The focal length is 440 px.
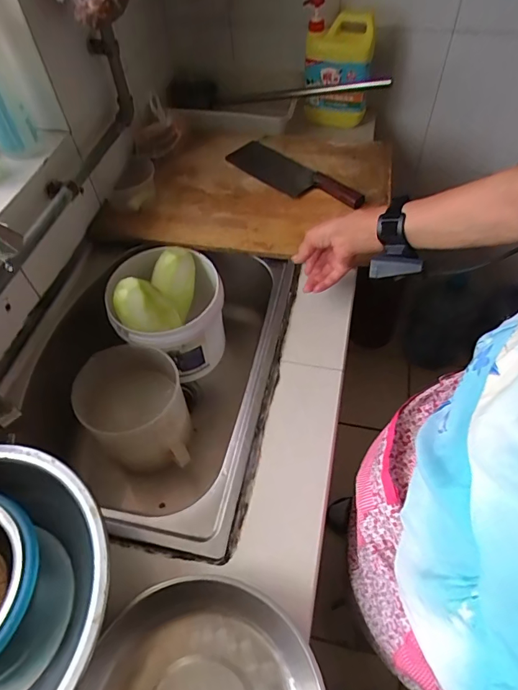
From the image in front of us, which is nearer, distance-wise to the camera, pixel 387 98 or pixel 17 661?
pixel 17 661

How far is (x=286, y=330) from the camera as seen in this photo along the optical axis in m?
0.718

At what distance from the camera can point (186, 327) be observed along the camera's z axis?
0.736 m

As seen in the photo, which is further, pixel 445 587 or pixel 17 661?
pixel 17 661

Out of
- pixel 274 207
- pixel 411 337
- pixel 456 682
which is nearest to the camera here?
pixel 456 682

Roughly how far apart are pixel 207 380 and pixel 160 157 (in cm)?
48.2

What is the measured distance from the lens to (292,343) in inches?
27.63

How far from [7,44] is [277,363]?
0.581m

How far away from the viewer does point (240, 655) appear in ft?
1.543

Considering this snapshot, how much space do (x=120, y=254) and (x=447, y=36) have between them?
823 millimetres

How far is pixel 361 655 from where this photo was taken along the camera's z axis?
3.737 feet

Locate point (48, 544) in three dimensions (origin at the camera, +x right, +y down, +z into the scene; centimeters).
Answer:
(-25.5, 24.3, 54.0)

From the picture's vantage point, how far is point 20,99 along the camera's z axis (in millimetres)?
661

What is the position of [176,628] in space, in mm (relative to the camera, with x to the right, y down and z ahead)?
(-91, 310, 485)

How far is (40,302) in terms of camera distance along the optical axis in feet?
2.470

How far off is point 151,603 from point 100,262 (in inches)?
23.33

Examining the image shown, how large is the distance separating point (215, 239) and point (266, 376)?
0.962 feet

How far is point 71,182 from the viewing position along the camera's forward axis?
0.733 meters

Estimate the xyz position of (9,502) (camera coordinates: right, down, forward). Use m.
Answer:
(-0.285, 0.180, 0.509)

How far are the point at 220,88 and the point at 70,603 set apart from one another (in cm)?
115.9

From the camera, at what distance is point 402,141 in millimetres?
1191

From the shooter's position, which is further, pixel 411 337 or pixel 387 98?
pixel 411 337

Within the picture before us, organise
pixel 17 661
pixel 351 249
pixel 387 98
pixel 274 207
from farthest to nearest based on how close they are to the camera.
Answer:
pixel 387 98, pixel 274 207, pixel 351 249, pixel 17 661
